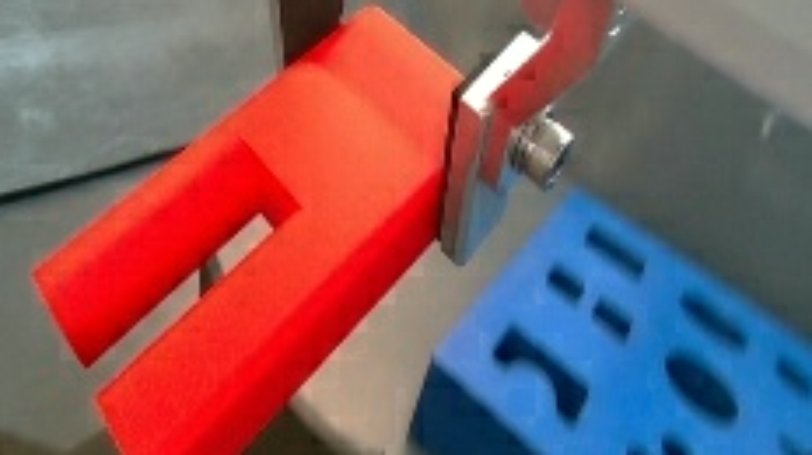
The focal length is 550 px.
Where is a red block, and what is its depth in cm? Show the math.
Location: (344, 152)
Endpoints: (175, 157), (348, 330)
Size in pixels = sqrt((348 - 175)**2 + (330 - 157)**2) = 245 px
Physical size ~ 5.1 cm
Depth = focal length * physical size / size in pixels = 550 * 5.1 / 245 = 11.4 cm
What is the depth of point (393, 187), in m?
0.122
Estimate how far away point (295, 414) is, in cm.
23.7
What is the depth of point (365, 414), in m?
0.320
